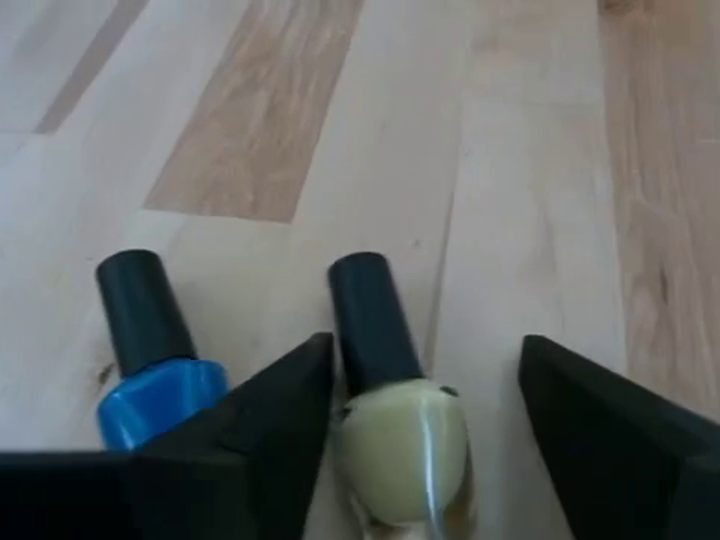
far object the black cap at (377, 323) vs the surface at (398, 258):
The surface at (398, 258)
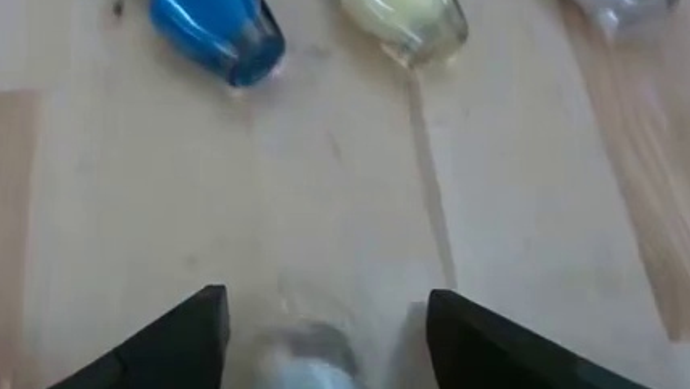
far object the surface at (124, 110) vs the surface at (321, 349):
The surface at (124, 110)
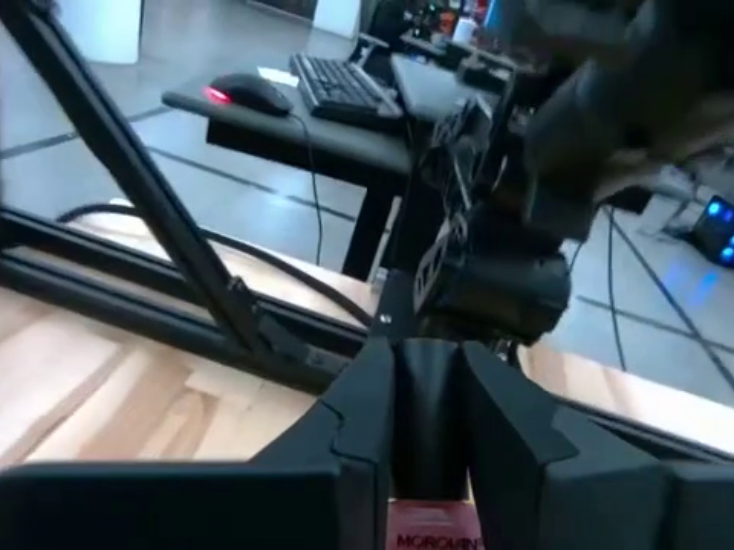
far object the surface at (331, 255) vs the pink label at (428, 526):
The surface at (331, 255)
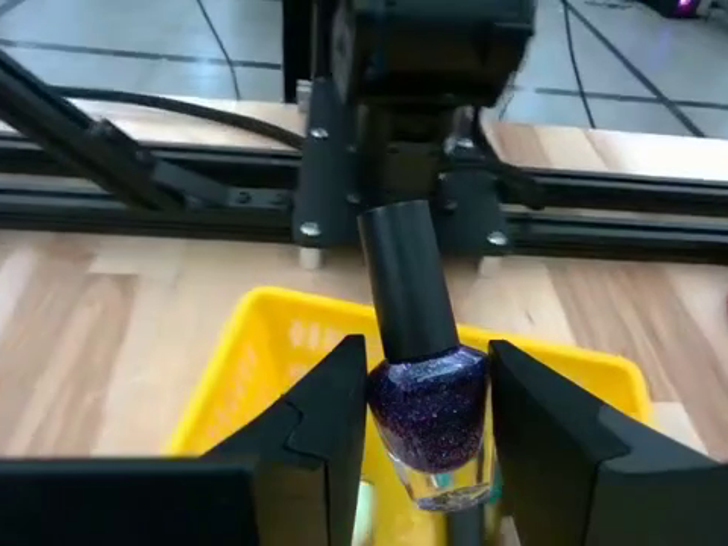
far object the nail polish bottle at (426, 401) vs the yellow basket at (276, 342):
The yellow basket
